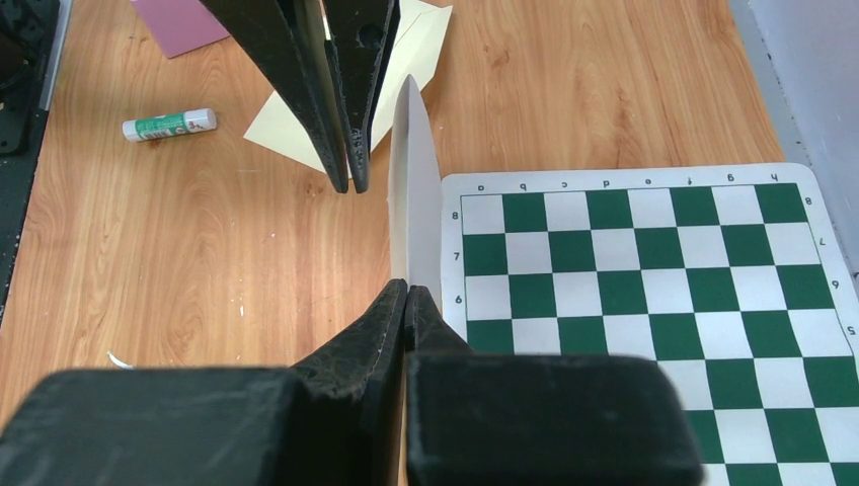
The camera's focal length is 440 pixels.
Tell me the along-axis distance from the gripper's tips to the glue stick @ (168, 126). 26.3 centimeters.
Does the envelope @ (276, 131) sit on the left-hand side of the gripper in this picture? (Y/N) Y.
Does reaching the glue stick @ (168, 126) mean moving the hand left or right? Left.
